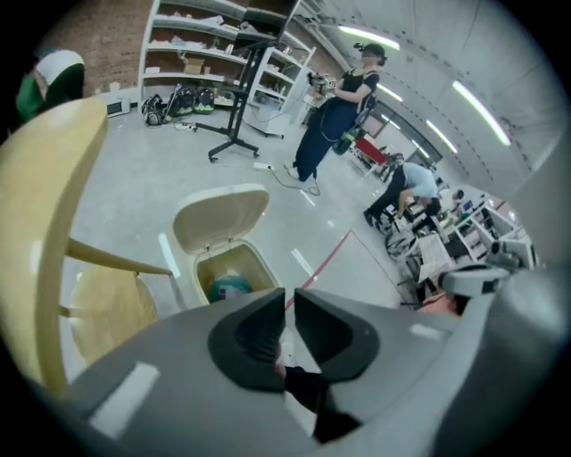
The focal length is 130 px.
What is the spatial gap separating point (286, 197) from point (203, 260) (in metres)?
1.01

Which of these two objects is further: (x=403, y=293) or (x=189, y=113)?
(x=189, y=113)

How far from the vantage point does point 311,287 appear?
2.710ft

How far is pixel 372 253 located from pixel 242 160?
5.823 feet

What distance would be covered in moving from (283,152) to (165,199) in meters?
1.61

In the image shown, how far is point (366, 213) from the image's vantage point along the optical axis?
1857 millimetres

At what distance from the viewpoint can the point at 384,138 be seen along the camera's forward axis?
447.3cm

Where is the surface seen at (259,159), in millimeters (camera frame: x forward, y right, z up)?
(1438, -309, 713)

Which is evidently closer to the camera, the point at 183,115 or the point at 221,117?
the point at 183,115

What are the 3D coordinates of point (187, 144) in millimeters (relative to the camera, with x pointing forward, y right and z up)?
(1089, -1016, 803)

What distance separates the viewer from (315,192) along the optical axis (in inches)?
60.93

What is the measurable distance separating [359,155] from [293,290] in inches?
242.07

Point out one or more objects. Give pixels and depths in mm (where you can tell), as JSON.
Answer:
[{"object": "wooden seat", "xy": [101, 306]}, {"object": "bin", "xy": [260, 261], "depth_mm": 394}, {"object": "teal trash", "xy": [230, 286], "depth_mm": 549}]

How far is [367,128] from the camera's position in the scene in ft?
15.56

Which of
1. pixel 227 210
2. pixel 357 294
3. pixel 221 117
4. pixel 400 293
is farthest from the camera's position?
pixel 221 117

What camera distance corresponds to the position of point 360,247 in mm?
1337

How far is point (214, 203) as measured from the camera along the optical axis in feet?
0.59

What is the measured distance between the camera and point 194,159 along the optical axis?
3.333 feet
